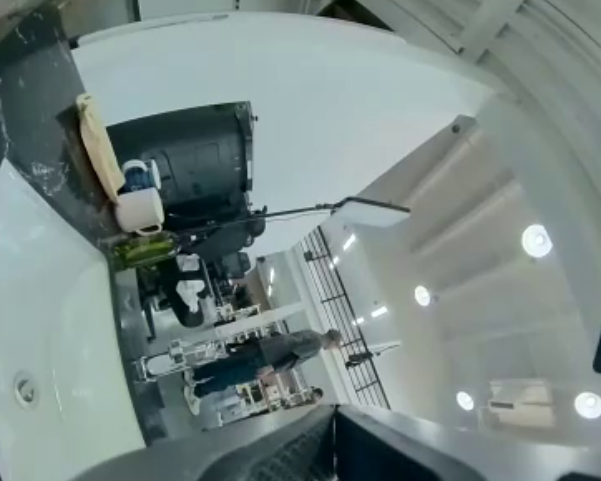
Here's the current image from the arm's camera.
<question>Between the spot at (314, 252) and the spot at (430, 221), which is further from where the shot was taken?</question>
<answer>spot at (314, 252)</answer>
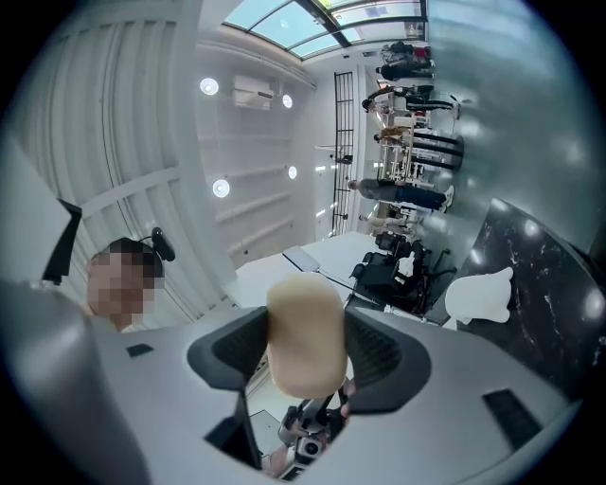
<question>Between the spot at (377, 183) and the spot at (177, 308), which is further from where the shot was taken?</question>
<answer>spot at (377, 183)</answer>
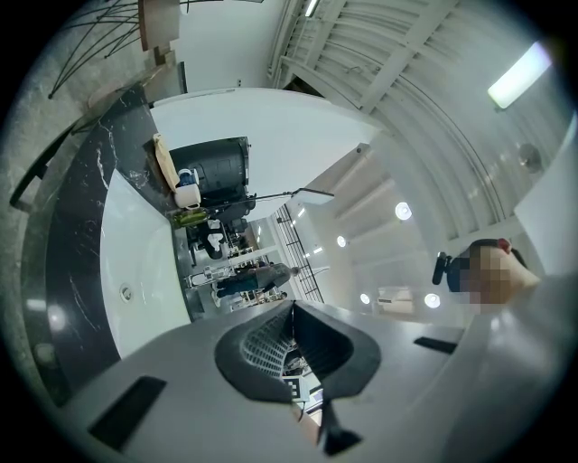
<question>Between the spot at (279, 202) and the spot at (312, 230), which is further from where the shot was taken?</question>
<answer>spot at (312, 230)</answer>
